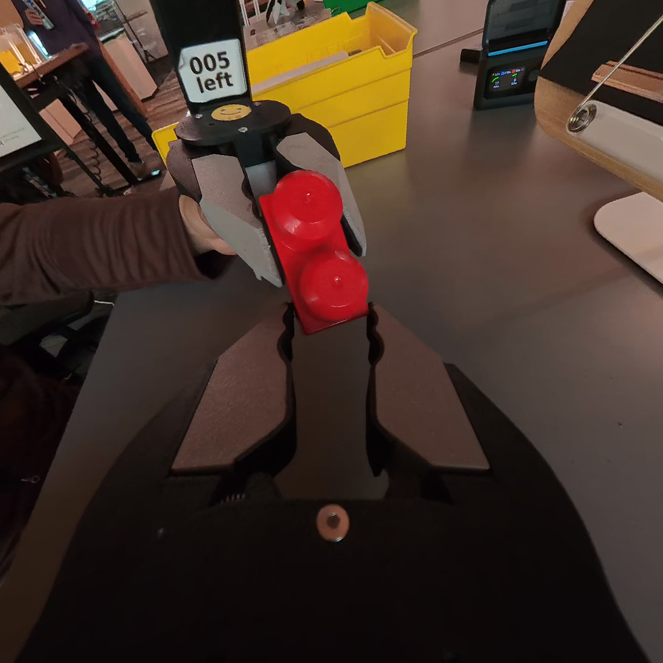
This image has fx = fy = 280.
Prompt: At what distance from the camera does the spot at [84, 366] appear, in inches?
Response: 52.2 in

Prompt: What's the depth of the spot at [579, 451] in this frame, in inches?
Response: 5.6 in

Prompt: Estimate, in the real 3D scene, the distance from the yellow bin at pixel [340, 89] to the spot at [558, 340]. Answer in inches.
Response: 12.0 in

